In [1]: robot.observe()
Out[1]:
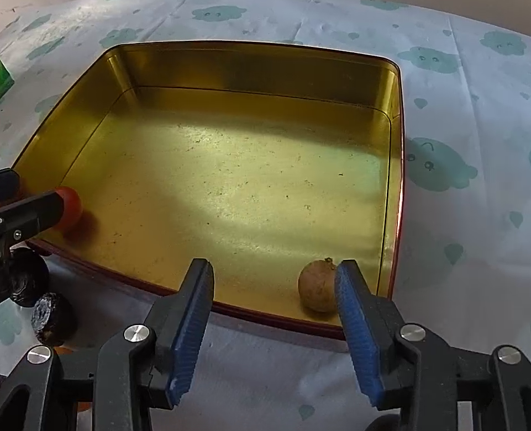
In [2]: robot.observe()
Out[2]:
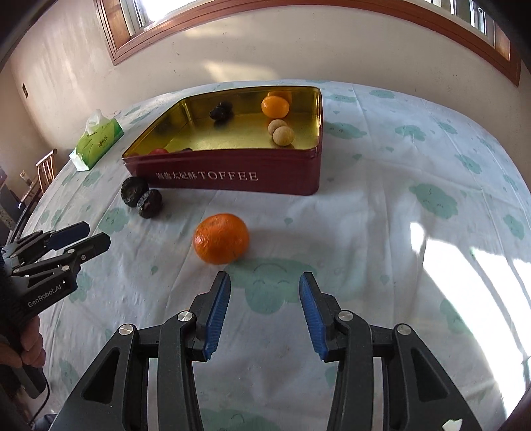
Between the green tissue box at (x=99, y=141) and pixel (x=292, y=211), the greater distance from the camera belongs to the green tissue box at (x=99, y=141).
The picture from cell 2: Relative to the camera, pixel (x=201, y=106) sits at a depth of 11.9 inches.
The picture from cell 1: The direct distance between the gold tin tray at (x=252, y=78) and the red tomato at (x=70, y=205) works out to 6.4 inches.
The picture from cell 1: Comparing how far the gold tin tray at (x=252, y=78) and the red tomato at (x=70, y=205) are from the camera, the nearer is the red tomato.
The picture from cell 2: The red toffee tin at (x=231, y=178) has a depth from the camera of 7.5 inches.
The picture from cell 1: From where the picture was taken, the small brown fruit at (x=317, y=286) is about 6.5 inches away.
